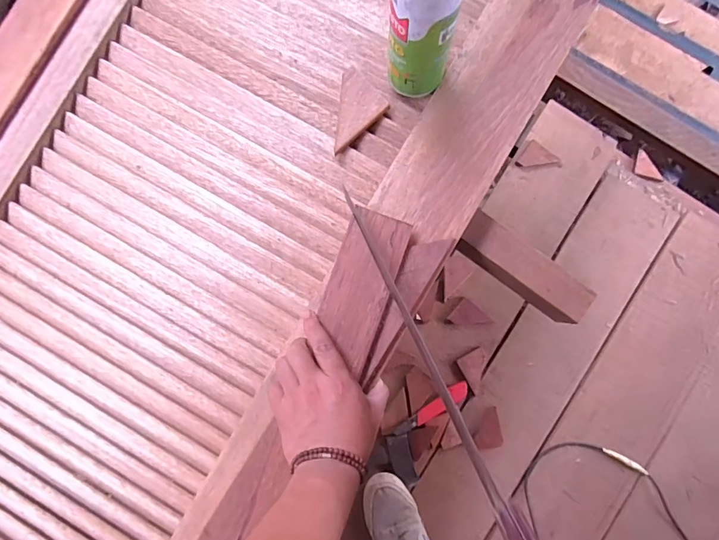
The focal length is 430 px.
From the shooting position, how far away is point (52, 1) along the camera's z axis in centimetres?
50.4

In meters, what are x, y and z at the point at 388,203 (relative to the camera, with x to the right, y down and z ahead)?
(0.033, -0.075, 0.491)

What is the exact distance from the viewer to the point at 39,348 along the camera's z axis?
51.5 centimetres

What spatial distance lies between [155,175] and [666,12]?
1472 millimetres

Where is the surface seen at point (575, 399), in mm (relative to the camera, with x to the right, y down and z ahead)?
(468, 280, 941)

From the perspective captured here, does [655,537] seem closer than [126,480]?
No

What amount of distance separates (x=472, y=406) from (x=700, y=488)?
49.1cm

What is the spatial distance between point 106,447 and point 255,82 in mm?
461

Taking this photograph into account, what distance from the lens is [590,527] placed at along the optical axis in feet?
3.008

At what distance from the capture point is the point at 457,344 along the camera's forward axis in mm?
957

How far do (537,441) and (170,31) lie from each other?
98.9 cm

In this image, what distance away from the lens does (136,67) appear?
0.524m

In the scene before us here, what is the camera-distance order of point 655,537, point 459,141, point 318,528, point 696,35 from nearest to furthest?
point 318,528, point 459,141, point 655,537, point 696,35

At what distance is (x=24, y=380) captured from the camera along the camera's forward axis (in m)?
0.518

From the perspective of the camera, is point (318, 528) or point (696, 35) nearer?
point (318, 528)

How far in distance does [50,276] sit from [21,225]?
0.072 meters

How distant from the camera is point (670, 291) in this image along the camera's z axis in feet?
3.079

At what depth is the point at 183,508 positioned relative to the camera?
0.497m

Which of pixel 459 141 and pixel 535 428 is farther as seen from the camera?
pixel 535 428

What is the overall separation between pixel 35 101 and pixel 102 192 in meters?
0.129

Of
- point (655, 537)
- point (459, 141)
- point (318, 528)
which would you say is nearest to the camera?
point (318, 528)

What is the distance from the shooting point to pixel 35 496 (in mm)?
496

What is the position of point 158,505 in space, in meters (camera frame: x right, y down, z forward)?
(-0.231, 0.269, 0.498)
